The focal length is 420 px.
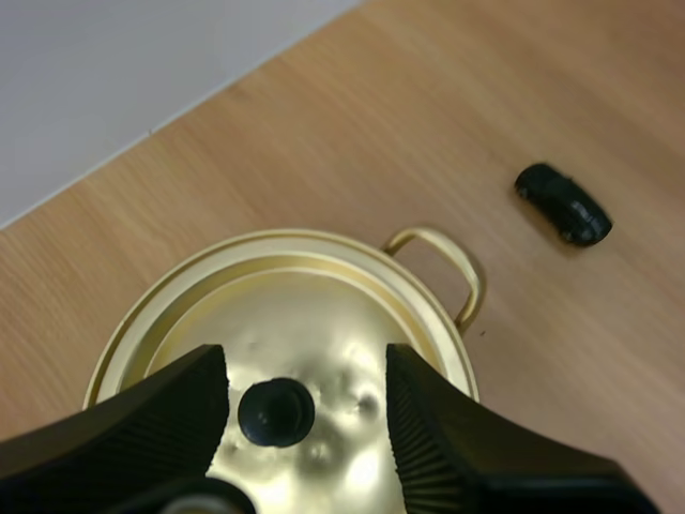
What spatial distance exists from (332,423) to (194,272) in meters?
0.10

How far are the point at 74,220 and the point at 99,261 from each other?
40 mm

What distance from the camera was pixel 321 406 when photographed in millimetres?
178

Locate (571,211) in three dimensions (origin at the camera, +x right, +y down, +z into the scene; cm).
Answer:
(14.4, -2.9, 26.9)

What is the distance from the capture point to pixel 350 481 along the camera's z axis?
0.559ft

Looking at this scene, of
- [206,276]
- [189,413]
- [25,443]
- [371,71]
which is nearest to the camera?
[25,443]

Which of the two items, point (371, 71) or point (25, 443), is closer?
point (25, 443)

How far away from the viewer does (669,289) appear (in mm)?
271

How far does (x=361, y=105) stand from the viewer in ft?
1.06

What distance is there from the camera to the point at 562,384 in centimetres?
25.1

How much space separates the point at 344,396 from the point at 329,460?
0.086ft

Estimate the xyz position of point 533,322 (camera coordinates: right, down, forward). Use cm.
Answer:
(11.7, 4.3, 26.4)

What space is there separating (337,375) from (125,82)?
0.24m

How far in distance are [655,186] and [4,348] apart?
17.84 inches

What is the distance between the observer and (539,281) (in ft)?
0.90

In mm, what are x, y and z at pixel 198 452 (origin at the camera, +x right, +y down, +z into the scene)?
(-37, 47, 100)

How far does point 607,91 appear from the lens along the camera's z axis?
32.6 cm

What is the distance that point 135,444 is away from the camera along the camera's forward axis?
0.07 m

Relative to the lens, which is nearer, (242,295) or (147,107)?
(242,295)

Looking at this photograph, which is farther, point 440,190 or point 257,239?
point 440,190

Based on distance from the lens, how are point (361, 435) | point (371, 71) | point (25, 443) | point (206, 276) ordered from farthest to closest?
point (371, 71), point (206, 276), point (361, 435), point (25, 443)

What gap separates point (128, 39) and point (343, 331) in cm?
22.1

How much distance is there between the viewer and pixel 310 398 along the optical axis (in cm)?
17.2
